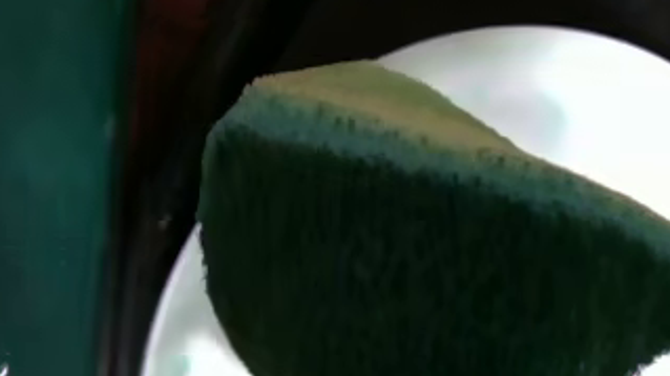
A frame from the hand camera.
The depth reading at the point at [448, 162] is 67 millimetres.
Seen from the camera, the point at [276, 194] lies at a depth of 74 millimetres.
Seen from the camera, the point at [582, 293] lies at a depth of 67 millimetres.
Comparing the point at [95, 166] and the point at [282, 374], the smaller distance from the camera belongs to the point at [282, 374].
